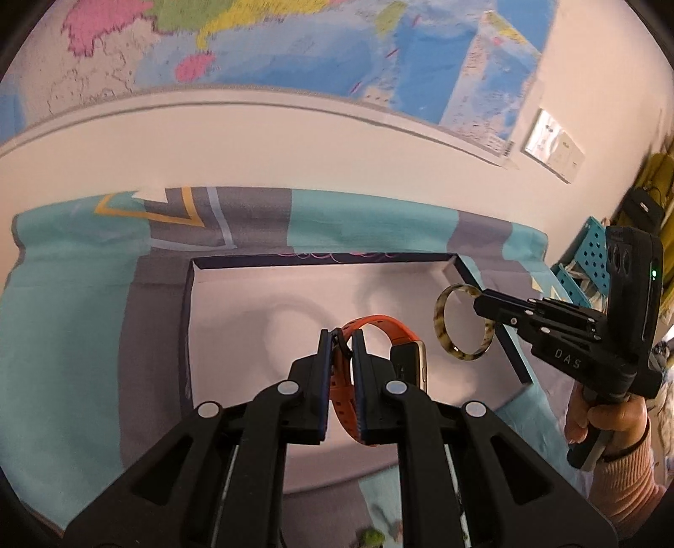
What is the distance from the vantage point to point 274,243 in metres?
0.299

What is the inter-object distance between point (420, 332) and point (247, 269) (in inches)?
6.82

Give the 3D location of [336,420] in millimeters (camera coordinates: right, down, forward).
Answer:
(-2, 108, 167)

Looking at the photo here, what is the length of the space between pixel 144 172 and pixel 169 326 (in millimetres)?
171

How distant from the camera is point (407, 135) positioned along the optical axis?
26.6 cm

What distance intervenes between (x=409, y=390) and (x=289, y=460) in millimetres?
124

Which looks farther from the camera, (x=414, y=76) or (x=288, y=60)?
(x=414, y=76)

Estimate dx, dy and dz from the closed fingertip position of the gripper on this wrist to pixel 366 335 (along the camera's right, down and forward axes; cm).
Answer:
(2.4, 2.1, 9.3)

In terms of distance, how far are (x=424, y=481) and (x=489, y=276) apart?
361 millimetres

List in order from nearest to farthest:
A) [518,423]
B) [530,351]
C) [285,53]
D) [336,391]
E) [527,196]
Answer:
[336,391] → [285,53] → [518,423] → [530,351] → [527,196]

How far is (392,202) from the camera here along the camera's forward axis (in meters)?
0.323

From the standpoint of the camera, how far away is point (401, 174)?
1.000 feet

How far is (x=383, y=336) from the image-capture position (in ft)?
0.748

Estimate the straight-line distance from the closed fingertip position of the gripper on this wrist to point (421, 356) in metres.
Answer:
0.049

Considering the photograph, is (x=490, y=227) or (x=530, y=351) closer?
(x=530, y=351)

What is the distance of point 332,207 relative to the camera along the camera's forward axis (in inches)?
11.55

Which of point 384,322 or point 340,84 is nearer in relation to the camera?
point 384,322

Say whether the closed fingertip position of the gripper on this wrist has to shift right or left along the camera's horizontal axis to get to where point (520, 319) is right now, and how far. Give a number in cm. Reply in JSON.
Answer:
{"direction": "right", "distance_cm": 13.1}

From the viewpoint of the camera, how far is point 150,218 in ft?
0.748

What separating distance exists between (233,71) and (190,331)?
227 mm

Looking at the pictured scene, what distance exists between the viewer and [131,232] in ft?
0.738

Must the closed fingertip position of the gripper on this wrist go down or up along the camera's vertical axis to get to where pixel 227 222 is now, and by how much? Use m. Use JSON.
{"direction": "up", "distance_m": 0.089}

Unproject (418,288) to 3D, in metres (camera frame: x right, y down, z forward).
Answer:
(0.089, 0.019, 0.283)

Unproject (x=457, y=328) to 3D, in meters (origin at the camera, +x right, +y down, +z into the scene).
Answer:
(0.130, 0.062, 0.259)

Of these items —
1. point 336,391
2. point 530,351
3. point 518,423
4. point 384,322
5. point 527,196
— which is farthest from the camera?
point 527,196

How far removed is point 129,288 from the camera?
18.3cm

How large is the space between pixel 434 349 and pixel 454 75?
30.4cm
